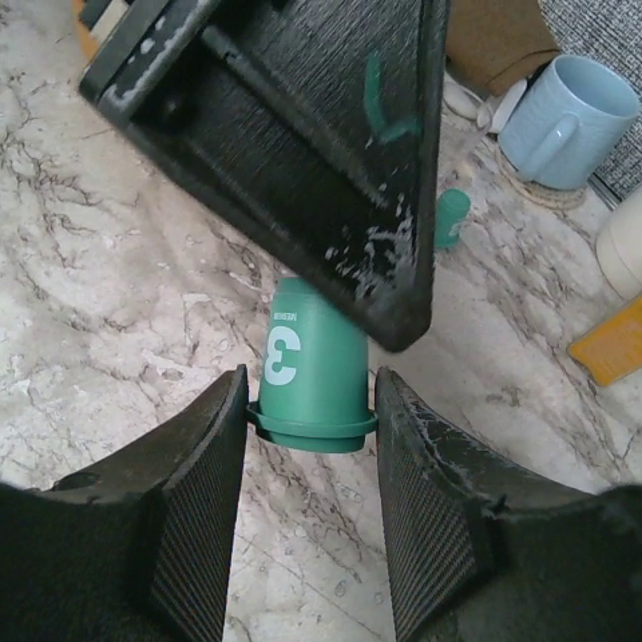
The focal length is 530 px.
Prompt: Does the blue mug located at column 579, row 107 surpass 4 cm in width?
Response: Yes.

